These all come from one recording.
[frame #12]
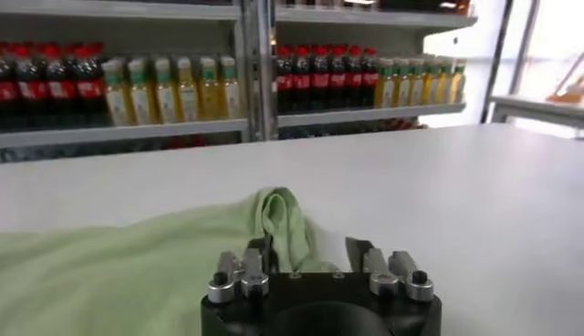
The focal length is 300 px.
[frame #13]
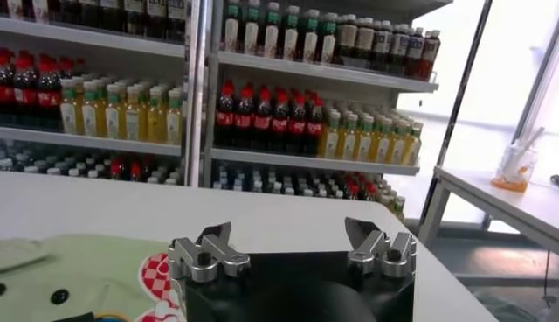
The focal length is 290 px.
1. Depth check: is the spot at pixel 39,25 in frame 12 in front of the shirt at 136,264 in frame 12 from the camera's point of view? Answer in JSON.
{"answer": false}
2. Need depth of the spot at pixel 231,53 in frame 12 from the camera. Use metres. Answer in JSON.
{"answer_m": 1.345}
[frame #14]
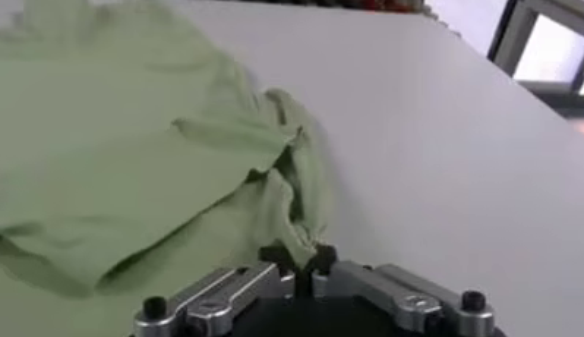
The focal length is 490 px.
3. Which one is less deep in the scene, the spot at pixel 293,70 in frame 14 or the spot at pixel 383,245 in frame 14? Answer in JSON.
{"answer": "spot at pixel 383,245 in frame 14"}
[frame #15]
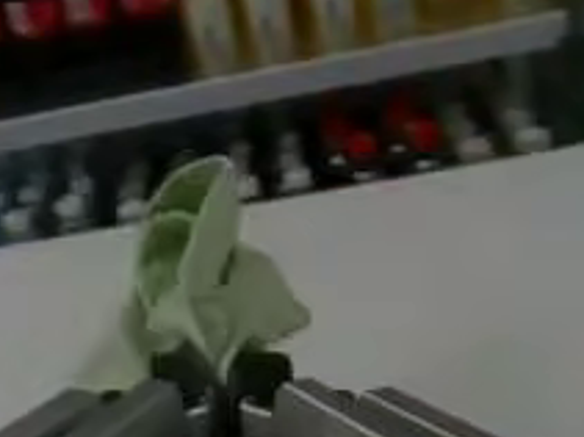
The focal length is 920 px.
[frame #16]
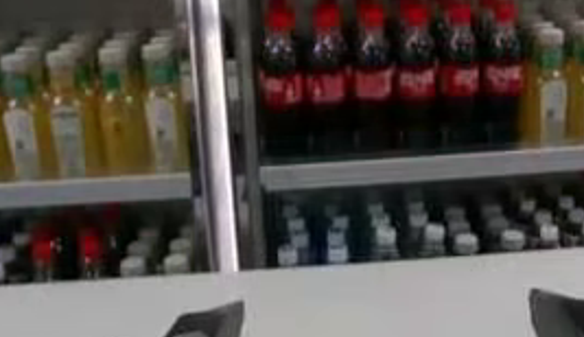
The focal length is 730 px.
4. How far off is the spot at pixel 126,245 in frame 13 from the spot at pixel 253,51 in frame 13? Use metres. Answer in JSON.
{"answer_m": 0.897}
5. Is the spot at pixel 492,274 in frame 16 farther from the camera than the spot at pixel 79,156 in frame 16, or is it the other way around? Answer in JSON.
{"answer": "spot at pixel 79,156 in frame 16"}
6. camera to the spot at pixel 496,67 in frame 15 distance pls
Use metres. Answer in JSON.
{"answer_m": 1.324}
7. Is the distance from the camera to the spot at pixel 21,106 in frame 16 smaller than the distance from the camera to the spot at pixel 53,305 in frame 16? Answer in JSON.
{"answer": false}
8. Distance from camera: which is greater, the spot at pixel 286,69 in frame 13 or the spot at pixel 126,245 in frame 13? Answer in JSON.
{"answer": "spot at pixel 286,69 in frame 13"}
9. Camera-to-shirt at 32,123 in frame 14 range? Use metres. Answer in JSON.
{"answer_m": 0.315}
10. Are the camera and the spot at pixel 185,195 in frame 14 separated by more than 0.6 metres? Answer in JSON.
{"answer": false}
